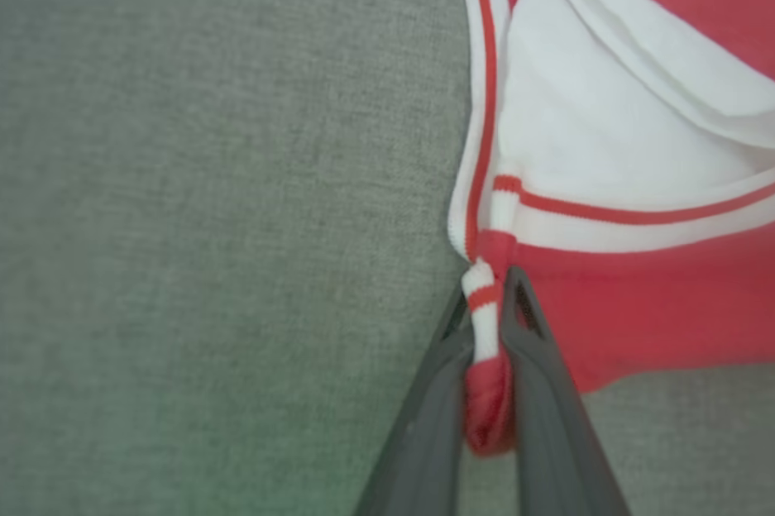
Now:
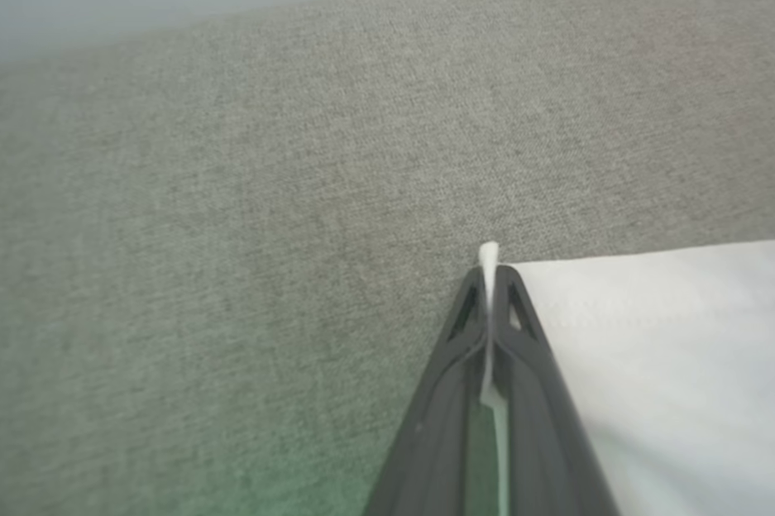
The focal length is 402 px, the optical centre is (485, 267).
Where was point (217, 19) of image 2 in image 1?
out of view
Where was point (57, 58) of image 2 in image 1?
out of view
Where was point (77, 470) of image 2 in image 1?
out of view
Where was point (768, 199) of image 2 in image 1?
out of view
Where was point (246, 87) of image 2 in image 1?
out of view
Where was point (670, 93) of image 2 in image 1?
out of view
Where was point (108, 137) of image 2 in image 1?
out of view
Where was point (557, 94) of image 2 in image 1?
out of view
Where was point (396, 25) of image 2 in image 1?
out of view
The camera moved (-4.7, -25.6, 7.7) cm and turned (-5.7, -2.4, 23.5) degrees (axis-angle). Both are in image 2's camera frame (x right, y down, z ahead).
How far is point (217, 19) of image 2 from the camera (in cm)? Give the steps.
Match in image 1: out of view, so can't triangulate
Depth by eye: about 12.2 cm
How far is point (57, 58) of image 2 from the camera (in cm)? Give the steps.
Match in image 1: out of view, so can't triangulate
Depth by eye: about 11.2 cm
